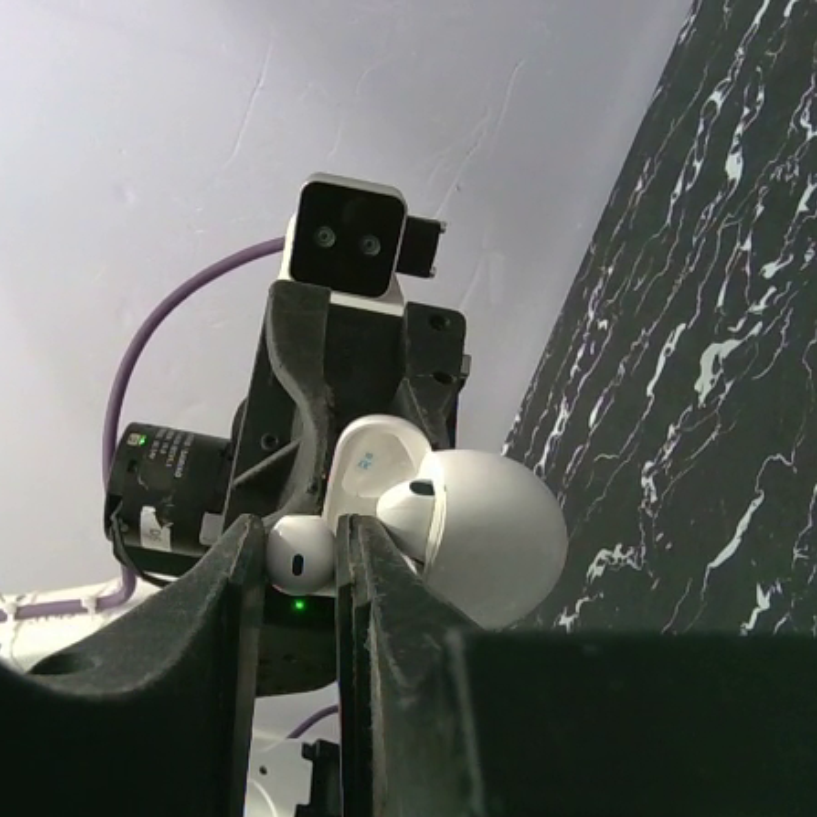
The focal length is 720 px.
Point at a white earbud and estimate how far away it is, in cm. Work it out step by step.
Pixel: (298, 552)
Endpoints: (300, 516), (300, 594)
Size in pixels = 594 - 516 = 78 px
Actual size ~ 1.5 cm
Depth = focal length * actual size / size in pixels = 720 * 1.5 / 78 = 13.8 cm
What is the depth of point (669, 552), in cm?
41.5
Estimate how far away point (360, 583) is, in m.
0.10
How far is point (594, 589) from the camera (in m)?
0.48
